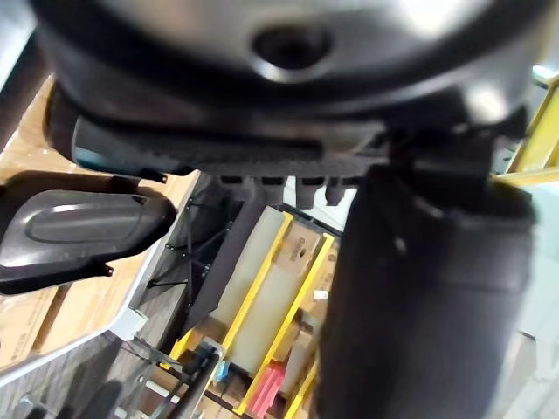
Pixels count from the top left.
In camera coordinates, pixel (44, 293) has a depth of 38.5 centimetres.
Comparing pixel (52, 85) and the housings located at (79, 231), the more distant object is the housings located at (79, 231).
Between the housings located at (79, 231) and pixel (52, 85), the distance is 19.0 centimetres.
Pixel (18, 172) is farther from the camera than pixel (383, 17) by 21.8 centimetres.
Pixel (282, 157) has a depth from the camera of 6.5 centimetres.
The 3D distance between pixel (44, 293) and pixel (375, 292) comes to 51.8 centimetres.
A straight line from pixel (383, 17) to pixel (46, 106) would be 34.0 centimetres long.
